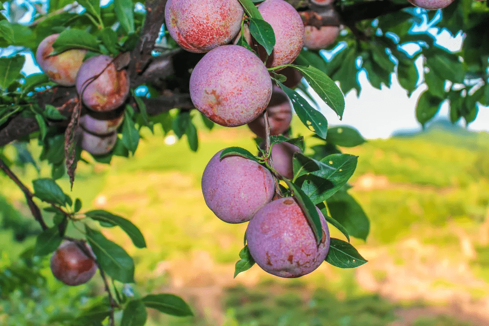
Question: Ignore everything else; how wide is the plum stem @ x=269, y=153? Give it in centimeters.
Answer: 0.4 cm

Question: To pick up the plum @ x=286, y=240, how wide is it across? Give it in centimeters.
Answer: 5.0 cm

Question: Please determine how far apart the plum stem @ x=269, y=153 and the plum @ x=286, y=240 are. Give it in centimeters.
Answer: 5.9 cm

